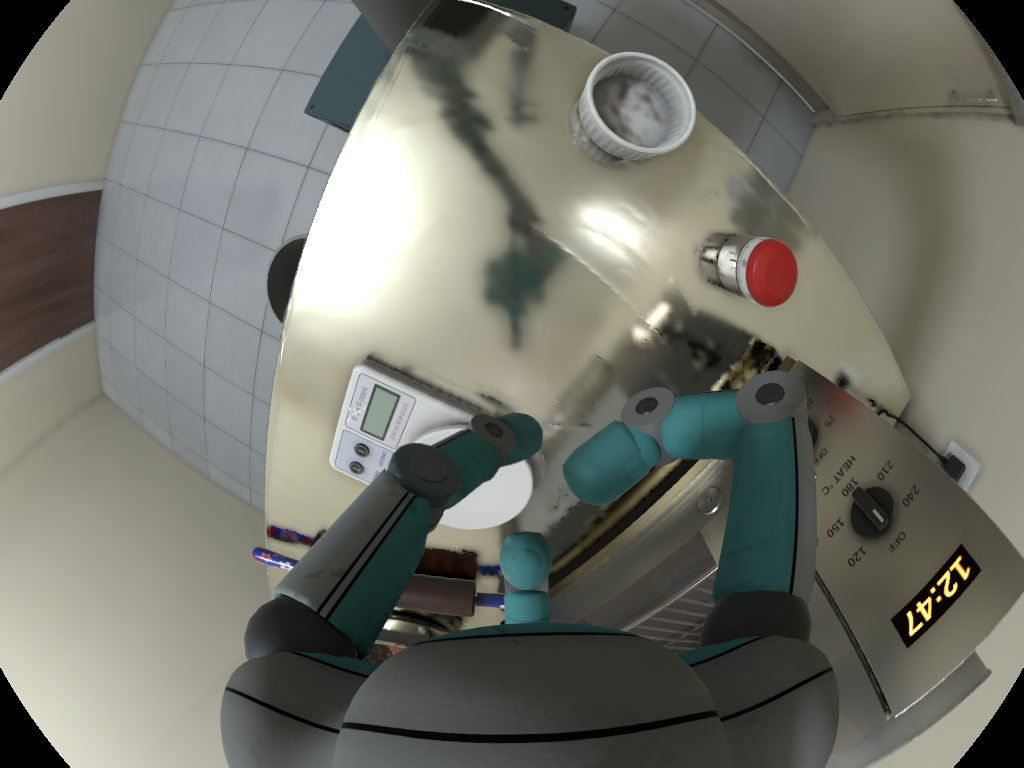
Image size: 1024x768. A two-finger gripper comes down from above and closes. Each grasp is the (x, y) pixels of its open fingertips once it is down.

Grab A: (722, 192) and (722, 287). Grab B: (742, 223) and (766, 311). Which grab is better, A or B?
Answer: B

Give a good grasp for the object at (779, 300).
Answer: [[747, 311], [762, 227]]

